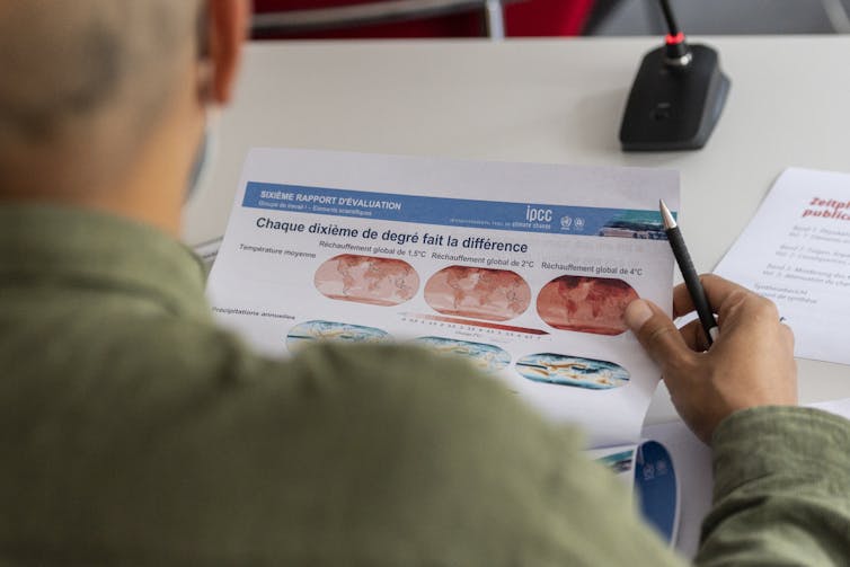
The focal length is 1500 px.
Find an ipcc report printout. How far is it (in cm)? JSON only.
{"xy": [458, 267], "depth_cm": 98.9}
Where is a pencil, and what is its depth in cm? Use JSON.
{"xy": [689, 274], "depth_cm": 93.5}
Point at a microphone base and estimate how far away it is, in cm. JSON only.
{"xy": [674, 103], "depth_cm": 111.3}
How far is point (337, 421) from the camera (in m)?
0.636
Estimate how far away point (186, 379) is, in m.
0.639
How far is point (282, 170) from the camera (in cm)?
106.9
